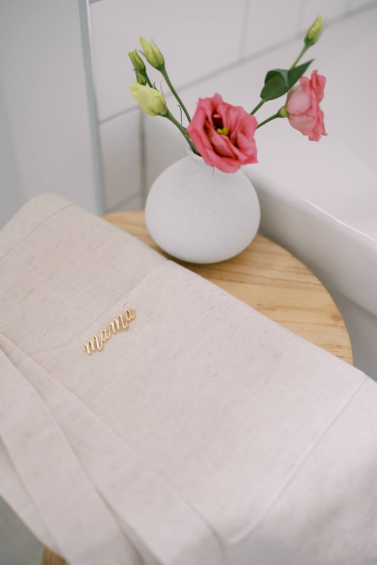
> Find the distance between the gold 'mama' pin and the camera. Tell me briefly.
543 mm from the camera.
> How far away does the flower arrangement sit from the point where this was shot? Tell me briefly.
Approximately 532 mm.
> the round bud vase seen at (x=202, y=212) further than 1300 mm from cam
no
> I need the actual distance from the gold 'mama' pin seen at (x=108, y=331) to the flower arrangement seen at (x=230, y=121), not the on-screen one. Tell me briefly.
Best guess: 181 mm.
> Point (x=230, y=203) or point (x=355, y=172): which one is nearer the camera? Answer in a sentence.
That would be point (x=230, y=203).
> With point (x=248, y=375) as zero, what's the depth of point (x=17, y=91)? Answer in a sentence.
Point (x=17, y=91) is farther by 249 mm.
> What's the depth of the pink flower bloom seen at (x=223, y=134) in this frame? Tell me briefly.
Approximately 535 mm.
